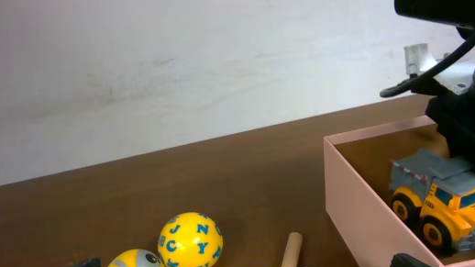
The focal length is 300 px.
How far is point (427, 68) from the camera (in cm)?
28.3
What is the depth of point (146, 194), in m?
0.470
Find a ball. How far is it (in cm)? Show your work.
Location: (190, 239)
Endpoints: (162, 257), (219, 229)
Span in the image = √((219 - 162)² + (257 - 229)²) = 64 px
Real span ≈ 6.1 cm
Depth = focal length · real span / span in the image = 300 · 6.1 / 64 = 28.6 cm
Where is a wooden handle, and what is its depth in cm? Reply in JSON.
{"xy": [294, 242], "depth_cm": 31.3}
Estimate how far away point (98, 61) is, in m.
0.514
